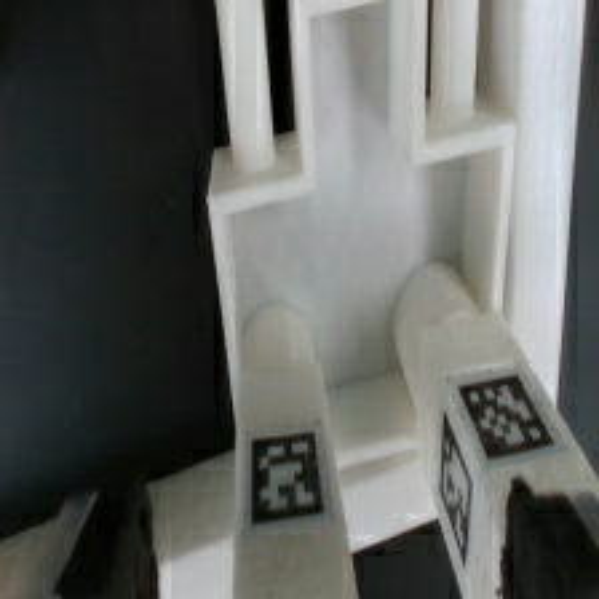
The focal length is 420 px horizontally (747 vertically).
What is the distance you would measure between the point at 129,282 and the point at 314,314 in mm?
76

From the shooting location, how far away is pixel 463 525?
0.434ft

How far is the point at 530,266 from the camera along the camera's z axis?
0.15 meters

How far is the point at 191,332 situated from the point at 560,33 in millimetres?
146

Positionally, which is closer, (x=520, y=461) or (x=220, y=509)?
(x=520, y=461)

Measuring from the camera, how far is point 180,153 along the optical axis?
158mm

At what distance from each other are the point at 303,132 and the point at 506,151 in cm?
6.8

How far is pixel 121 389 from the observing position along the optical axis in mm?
182

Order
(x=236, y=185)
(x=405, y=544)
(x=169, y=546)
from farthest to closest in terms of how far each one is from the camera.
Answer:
(x=405, y=544) > (x=169, y=546) > (x=236, y=185)

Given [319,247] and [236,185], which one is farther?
[319,247]

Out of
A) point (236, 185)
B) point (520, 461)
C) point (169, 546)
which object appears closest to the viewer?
point (520, 461)

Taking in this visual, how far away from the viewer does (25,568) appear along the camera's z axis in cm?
18.2

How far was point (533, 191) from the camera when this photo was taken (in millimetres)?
144

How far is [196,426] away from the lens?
190mm

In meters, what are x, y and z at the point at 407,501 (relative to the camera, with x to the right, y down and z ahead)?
(0.044, 0.049, 0.179)

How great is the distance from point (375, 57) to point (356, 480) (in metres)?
0.09

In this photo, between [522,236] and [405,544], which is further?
[405,544]

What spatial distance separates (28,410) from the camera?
18.0 centimetres

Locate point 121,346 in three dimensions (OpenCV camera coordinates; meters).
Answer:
(-0.076, 0.012, 0.176)

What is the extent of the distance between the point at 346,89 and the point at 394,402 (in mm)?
77

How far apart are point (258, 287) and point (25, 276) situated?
0.294ft

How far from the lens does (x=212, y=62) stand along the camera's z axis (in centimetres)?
15.1

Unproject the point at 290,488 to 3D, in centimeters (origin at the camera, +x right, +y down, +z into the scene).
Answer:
(-0.4, 3.2, 12.5)
